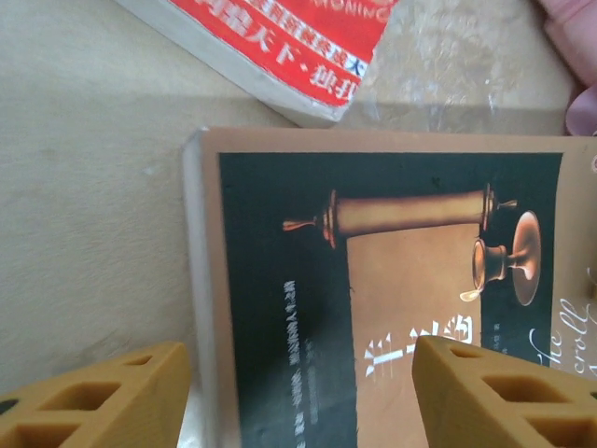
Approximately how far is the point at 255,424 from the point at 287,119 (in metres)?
0.096

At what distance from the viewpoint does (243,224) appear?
9.9cm

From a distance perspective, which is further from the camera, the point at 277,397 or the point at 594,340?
the point at 594,340

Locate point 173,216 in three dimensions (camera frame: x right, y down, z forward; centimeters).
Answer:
(-3.6, -0.2, 10.9)

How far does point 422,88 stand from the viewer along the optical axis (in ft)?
0.501

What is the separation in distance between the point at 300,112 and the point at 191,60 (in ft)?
0.124

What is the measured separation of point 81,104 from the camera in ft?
0.328

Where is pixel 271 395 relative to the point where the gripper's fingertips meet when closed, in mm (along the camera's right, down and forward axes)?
(-7, 15, 9)

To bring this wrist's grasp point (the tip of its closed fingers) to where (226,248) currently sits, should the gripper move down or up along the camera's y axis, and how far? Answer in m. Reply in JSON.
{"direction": "up", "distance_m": 0.027}

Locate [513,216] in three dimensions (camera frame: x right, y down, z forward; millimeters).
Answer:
(88, -2, 146)

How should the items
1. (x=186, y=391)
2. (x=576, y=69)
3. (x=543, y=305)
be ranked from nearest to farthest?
(x=186, y=391), (x=543, y=305), (x=576, y=69)

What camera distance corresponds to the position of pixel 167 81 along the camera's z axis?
110 millimetres

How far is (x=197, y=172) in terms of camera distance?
98mm

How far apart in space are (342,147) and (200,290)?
0.060 m

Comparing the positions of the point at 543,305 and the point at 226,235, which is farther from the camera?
the point at 543,305

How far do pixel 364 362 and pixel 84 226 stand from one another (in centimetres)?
9.3

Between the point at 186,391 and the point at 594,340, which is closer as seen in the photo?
the point at 186,391

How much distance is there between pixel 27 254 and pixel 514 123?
0.205 m

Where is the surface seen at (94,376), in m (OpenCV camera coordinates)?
(-0.041, 0.031, 0.073)

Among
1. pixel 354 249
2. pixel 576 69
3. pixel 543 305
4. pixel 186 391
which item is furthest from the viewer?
pixel 576 69

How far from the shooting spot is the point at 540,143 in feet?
0.494

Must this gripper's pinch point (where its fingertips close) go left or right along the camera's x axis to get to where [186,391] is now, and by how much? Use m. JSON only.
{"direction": "left", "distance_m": 0.029}

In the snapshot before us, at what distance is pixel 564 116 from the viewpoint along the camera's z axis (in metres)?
0.195

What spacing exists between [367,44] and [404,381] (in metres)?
0.114

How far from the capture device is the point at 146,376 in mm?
73

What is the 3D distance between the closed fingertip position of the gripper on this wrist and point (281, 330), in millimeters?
11

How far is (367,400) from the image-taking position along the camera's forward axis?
11.8 centimetres
